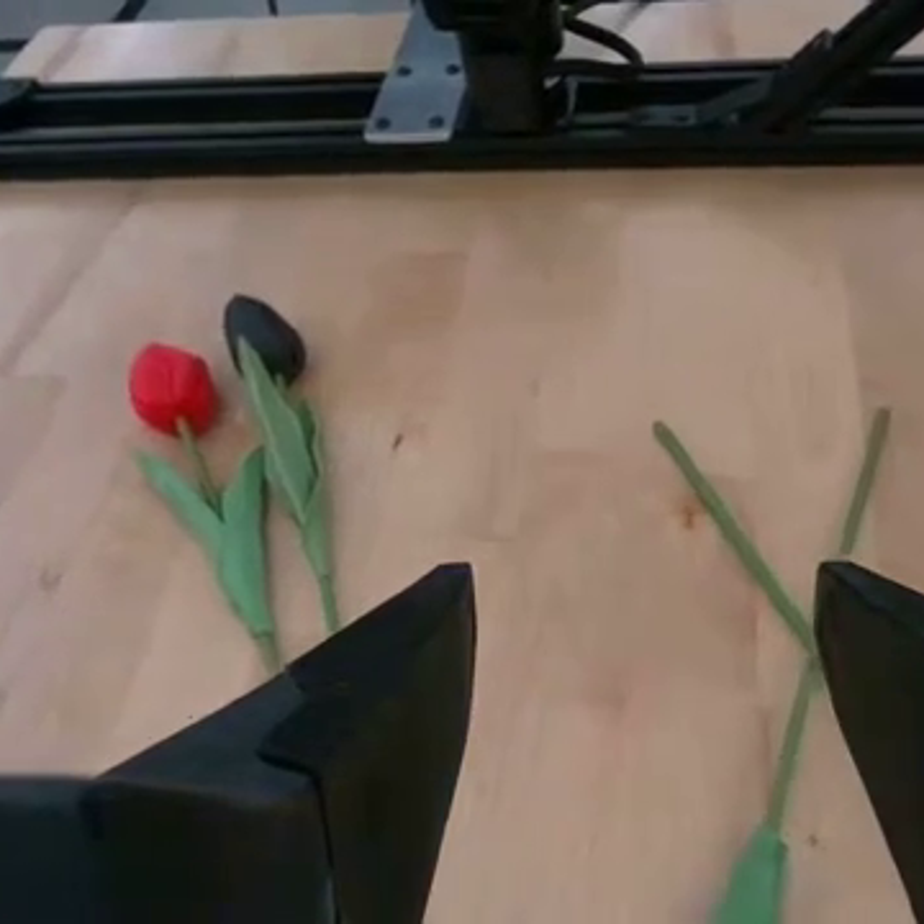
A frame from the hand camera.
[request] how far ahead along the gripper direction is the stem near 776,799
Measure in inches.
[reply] ~4.8 in
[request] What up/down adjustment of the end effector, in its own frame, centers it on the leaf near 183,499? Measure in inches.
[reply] down 3.0 in
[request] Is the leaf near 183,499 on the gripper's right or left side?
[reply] left
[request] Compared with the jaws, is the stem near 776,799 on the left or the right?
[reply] right
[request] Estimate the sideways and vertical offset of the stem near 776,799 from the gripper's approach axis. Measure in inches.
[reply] right 2.3 in / down 5.5 in
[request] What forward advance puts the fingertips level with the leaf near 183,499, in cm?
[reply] ~22.7 cm
